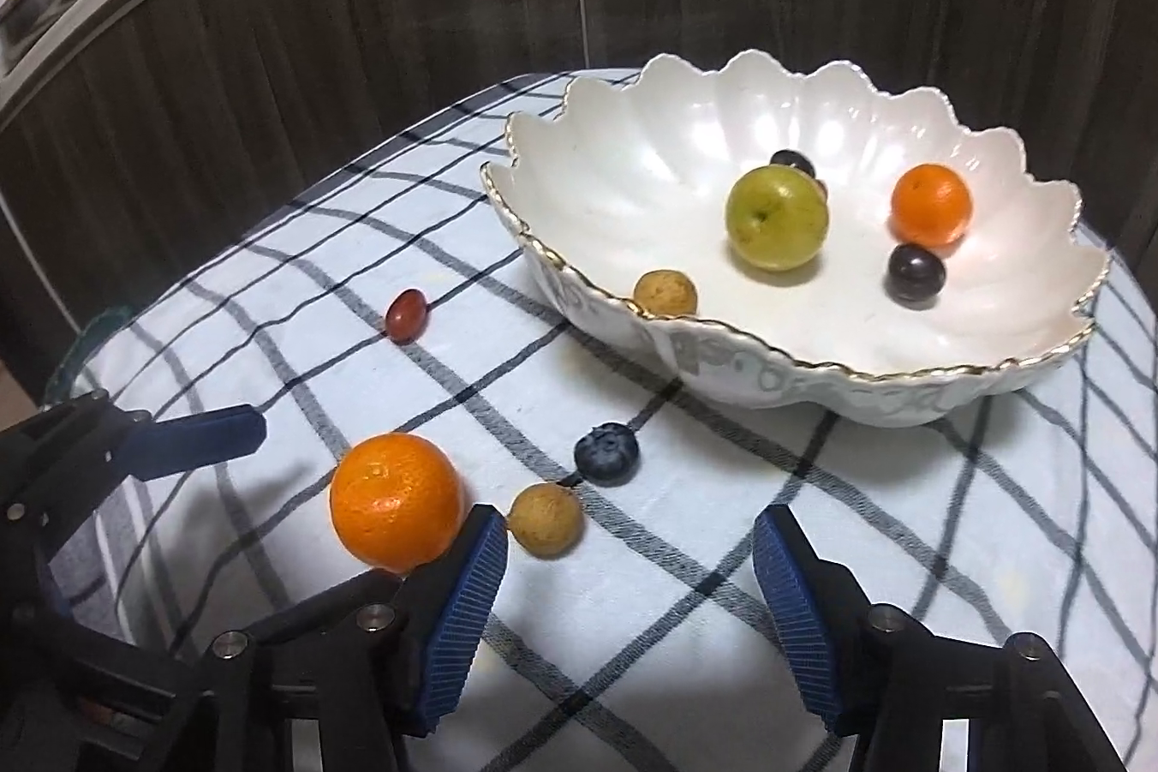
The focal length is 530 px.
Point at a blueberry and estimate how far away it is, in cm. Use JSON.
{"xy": [605, 456], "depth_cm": 17.2}
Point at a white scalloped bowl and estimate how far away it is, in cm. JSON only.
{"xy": [610, 193], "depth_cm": 27.6}
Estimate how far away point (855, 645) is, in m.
0.069
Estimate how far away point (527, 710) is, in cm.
12.6
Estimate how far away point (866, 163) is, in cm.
28.7
